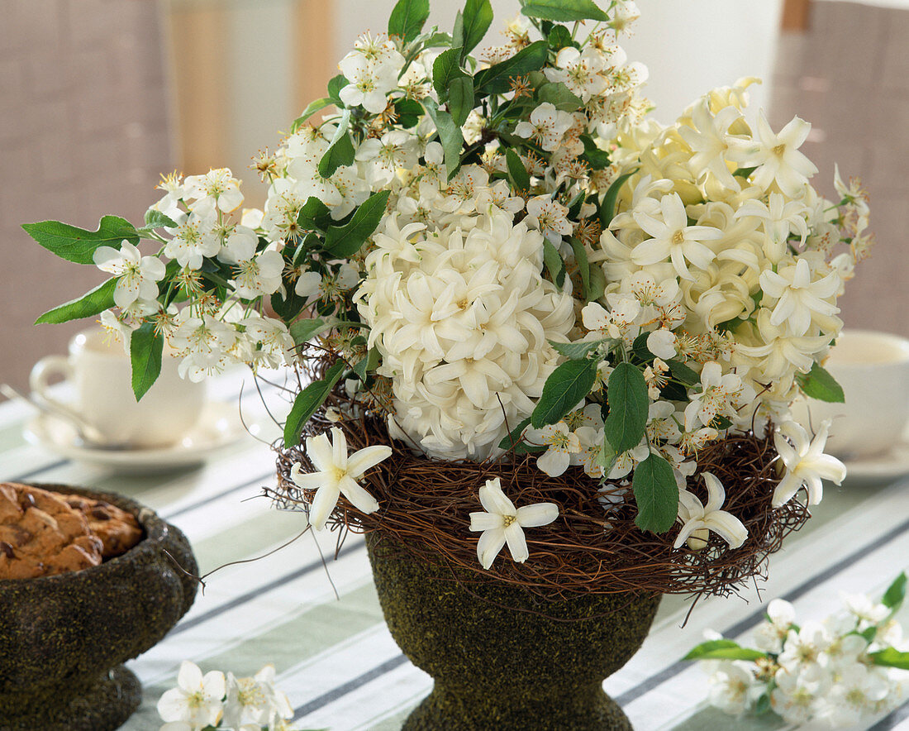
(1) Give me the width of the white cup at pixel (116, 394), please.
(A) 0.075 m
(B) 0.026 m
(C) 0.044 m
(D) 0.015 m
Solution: (A) 0.075 m
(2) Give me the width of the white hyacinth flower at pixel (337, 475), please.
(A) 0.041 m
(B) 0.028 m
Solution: (A) 0.041 m
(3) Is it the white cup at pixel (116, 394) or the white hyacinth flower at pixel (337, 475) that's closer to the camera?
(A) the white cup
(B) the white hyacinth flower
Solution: (B) the white hyacinth flower
